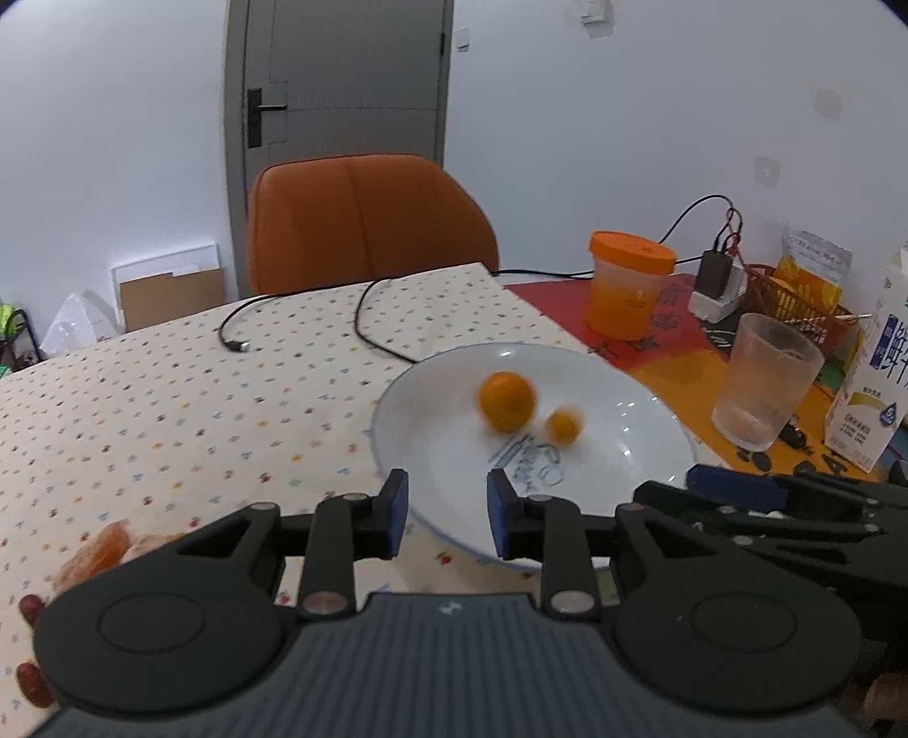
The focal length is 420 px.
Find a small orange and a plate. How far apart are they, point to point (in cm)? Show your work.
Small orange: at (505, 395), depth ≈ 28.1 cm
Plate: at (430, 429), depth ≈ 28.3 cm
Gap across the image ≈ 5.5 cm
Depth gap = 28.3 - 28.1 = 0.2 cm
Distance = √(gap across the image² + depth gap²) = √(5.5² + 0.2²) = 5.5 cm
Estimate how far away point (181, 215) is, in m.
1.273
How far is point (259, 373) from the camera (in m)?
0.348
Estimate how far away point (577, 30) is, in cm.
80.8
